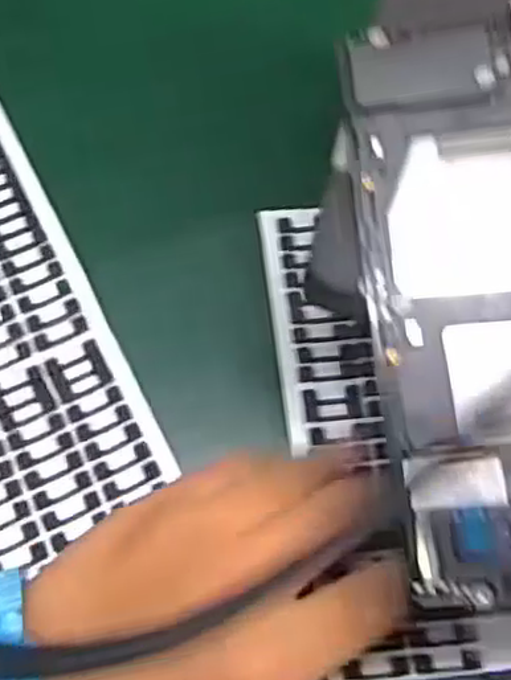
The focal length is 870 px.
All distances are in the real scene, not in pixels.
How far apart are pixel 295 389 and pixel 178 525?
0.081m

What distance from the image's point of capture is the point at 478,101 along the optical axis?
233 millimetres

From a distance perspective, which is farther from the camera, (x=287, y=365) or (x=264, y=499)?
(x=287, y=365)

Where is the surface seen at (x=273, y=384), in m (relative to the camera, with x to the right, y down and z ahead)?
(0.005, 0.014, 0.297)

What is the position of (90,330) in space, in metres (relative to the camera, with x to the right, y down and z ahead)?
(-0.057, -0.004, 0.293)

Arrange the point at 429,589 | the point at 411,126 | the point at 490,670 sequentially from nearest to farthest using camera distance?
the point at 429,589, the point at 411,126, the point at 490,670

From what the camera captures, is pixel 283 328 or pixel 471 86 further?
pixel 283 328

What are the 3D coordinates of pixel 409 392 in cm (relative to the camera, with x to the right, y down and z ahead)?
(3.7, 1.2, 22.0)

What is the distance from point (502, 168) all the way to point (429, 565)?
0.102 m

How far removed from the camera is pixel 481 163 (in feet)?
0.762

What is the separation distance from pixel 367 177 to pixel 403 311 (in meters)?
0.037

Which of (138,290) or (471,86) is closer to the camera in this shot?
(471,86)

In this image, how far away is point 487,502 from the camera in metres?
0.215

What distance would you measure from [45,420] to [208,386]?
0.055 metres

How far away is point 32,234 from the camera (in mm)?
298

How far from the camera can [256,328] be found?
11.88 inches

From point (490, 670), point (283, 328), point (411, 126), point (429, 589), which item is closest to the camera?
point (429, 589)

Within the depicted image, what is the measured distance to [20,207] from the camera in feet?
0.991

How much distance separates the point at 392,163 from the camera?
0.759ft

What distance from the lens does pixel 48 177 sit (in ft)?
1.001

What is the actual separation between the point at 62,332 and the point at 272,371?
0.238ft

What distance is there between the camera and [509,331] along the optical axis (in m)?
0.224

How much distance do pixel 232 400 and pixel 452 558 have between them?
10.0cm
